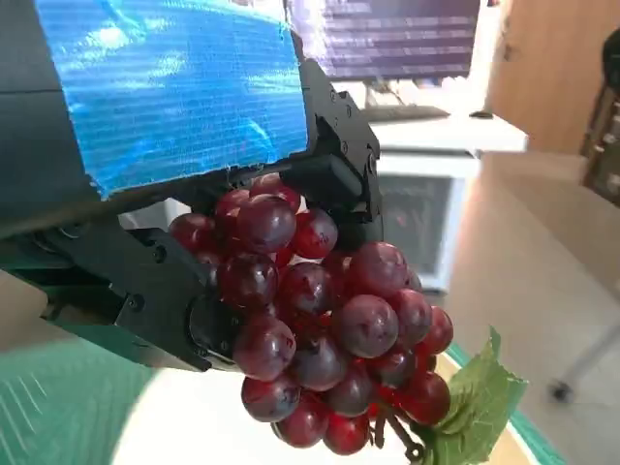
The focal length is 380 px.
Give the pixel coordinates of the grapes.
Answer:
(321, 330)

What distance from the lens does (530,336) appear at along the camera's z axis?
1571 mm

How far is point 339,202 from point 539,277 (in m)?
2.194

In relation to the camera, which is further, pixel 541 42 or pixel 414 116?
pixel 541 42

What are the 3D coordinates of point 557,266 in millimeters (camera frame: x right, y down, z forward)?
(1366, 175, 2067)

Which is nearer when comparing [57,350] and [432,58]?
[57,350]

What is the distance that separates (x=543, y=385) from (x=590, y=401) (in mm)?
136

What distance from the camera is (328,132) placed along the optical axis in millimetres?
121

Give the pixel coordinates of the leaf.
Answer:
[476,407]

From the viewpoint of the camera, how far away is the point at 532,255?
7.144ft

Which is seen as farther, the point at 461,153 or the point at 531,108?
the point at 531,108

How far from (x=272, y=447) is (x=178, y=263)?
24.6 centimetres

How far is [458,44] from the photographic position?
51.83 inches

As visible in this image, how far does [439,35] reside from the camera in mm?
1307

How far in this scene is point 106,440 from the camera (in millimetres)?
291

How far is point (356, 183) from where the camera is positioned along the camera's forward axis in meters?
0.137

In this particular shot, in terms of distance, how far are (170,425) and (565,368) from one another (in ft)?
5.288

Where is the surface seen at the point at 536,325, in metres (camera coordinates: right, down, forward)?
(0.986, 0.391, 1.633)

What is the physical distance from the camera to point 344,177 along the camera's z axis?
13.1 cm
